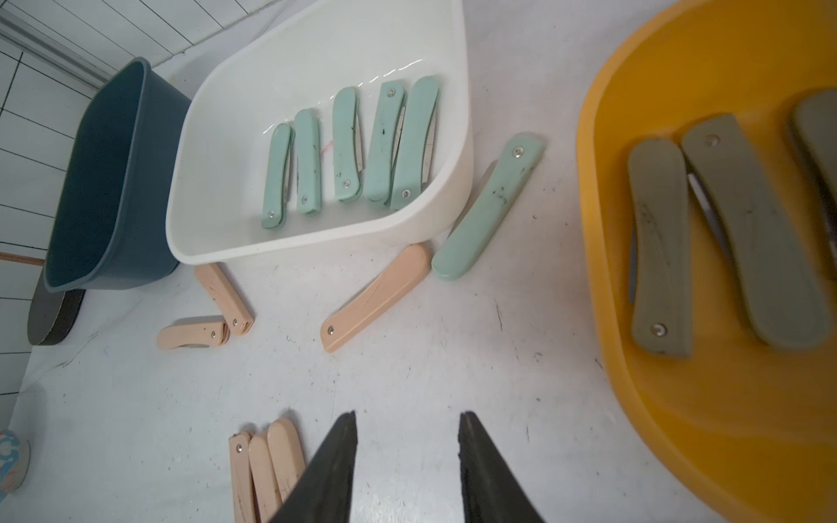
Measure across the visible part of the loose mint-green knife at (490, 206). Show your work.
Real span ~ 2.0 cm
Edges: (477, 198), (505, 216)
Span in the image = sqrt((505 - 477)**2 + (216 - 198)**2) = 33 px
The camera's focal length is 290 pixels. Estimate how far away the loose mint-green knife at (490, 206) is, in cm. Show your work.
Depth = focal length * real span / span in the image = 290 * 2.0 / 33 = 17.6 cm
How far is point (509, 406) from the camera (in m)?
0.16
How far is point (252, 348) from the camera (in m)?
0.25
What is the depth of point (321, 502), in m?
0.06
